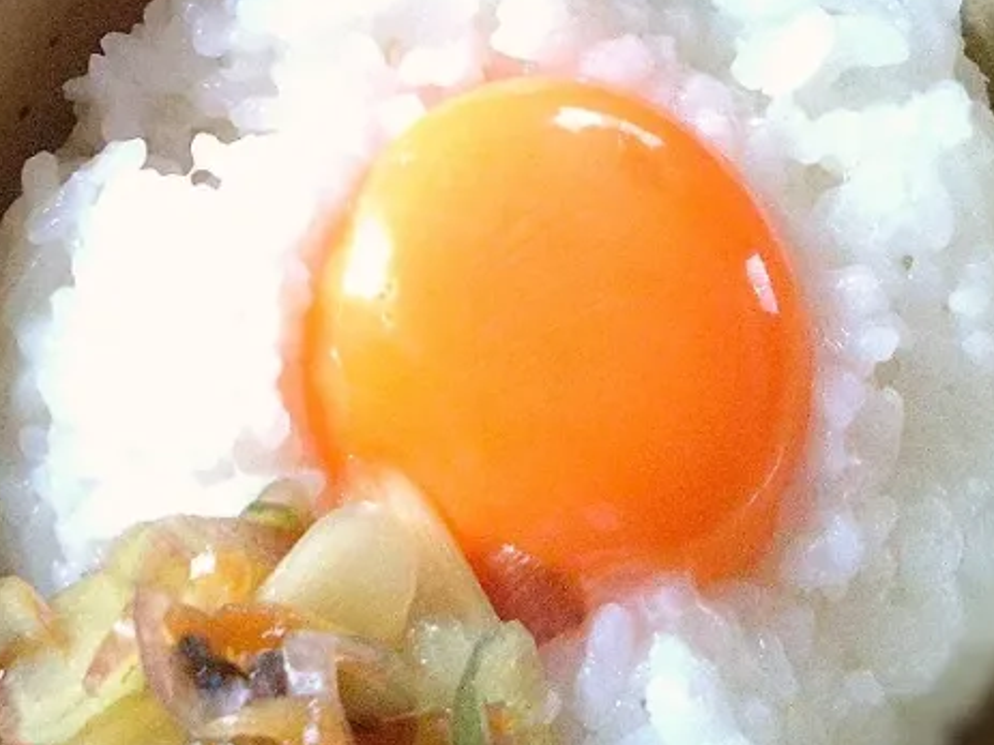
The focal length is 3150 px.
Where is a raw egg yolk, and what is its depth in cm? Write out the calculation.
Location: (567, 338)
Endpoints: (381, 157), (771, 535)
Size in pixels = √((771 − 381)² + (535 − 157)²) = 543 px
Physical size ≈ 4.0 cm
Depth = focal length × physical size / size in pixels = 3150 × 4.0 / 543 = 23.2 cm
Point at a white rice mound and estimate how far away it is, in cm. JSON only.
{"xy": [851, 194], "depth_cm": 23.7}
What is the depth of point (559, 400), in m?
0.229
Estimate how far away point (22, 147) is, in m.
0.249
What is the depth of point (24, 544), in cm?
23.4
